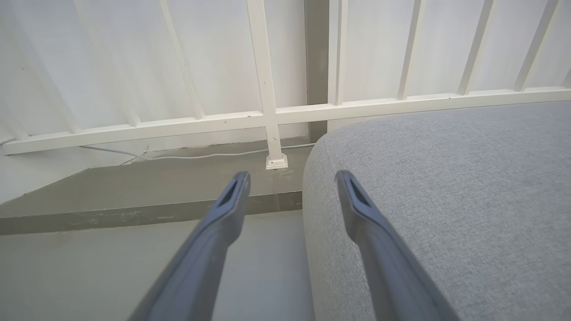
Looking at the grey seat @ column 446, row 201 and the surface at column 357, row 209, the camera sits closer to the surface at column 357, row 209.
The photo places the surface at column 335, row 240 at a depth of 224 millimetres.
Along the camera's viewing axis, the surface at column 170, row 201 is 623 millimetres out.
